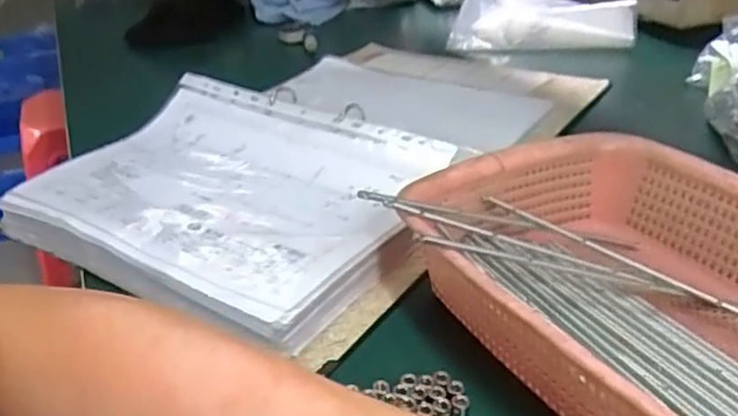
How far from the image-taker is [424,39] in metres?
1.187

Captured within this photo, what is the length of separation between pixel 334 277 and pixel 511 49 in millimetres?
638

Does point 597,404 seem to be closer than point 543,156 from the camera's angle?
Yes

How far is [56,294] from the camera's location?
247 millimetres

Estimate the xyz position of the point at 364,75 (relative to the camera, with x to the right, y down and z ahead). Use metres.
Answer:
(-0.008, -0.167, 0.857)

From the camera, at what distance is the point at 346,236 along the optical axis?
0.495 m

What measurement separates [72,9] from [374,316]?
0.897 m

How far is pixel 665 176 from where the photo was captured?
1.668 ft

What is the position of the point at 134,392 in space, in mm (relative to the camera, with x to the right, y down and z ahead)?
(-82, 64, 226)

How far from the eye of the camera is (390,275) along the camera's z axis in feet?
1.650

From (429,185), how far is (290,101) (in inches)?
8.30

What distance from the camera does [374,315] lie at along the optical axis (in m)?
0.462

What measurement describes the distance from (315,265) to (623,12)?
0.695 metres

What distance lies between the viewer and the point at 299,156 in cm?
58.6

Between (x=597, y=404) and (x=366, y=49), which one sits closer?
(x=597, y=404)

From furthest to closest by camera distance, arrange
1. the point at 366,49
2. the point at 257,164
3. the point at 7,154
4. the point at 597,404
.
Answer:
the point at 7,154
the point at 366,49
the point at 257,164
the point at 597,404

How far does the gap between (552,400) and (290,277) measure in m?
0.173

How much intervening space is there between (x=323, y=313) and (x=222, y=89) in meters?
0.310

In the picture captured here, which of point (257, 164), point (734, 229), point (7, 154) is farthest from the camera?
point (7, 154)

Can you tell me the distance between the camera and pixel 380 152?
0.585 meters

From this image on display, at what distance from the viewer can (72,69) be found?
3.781ft

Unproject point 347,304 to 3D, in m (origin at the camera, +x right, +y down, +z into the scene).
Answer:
(-0.016, 0.065, 0.457)
